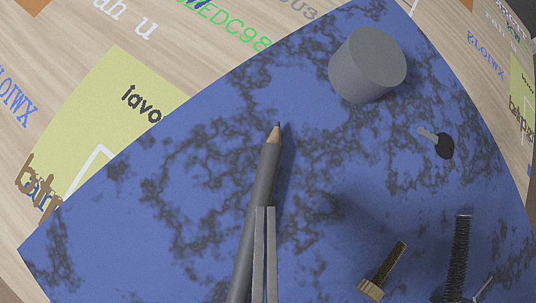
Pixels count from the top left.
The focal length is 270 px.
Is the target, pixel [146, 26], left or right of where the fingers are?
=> left
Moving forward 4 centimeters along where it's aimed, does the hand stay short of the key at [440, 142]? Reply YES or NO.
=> YES
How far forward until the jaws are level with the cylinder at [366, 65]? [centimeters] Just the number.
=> 6.8
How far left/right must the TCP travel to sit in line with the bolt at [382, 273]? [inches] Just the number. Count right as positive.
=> 2.9
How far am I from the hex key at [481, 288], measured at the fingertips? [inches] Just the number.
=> 9.1
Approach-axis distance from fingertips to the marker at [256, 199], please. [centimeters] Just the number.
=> 2.5
